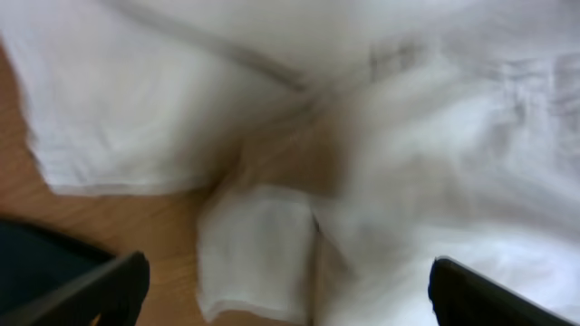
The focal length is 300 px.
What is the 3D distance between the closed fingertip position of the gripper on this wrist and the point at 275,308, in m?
0.171

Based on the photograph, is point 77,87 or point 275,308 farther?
point 275,308

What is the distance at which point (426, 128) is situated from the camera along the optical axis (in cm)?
19.4

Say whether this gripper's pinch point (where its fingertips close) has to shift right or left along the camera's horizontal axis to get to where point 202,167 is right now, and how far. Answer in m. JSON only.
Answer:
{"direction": "left", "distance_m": 0.063}

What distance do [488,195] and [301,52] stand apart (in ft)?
0.531

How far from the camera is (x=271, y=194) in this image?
0.697 ft

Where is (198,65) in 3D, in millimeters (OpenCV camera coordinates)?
(-61, -64, 192)

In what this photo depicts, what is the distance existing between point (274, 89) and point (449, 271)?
0.146 metres

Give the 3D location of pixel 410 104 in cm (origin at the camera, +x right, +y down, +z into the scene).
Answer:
(7.7, -3.9, 19.1)

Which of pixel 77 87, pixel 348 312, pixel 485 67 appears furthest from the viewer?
pixel 348 312

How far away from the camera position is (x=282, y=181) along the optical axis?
0.688ft

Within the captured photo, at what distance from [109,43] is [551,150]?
0.987 feet

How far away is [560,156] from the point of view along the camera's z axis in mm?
194

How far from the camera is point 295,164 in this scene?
0.207m

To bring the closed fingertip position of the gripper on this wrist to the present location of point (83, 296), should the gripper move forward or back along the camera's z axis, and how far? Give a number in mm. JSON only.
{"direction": "back", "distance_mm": 29}

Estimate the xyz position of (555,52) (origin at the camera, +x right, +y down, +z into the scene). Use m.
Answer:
(0.160, -0.067, 0.176)

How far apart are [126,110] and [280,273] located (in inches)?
6.55

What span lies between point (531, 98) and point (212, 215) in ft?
0.754

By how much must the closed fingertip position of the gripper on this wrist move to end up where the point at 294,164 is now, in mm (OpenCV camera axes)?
(3, -33, 111)

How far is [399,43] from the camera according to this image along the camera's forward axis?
181mm

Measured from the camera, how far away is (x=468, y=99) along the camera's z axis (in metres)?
0.187

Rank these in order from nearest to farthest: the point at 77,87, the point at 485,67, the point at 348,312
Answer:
the point at 485,67, the point at 77,87, the point at 348,312

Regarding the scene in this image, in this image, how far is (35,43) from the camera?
0.195 m

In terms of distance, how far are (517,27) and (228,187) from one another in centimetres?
20.9

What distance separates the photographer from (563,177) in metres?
0.198

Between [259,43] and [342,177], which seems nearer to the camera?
[259,43]
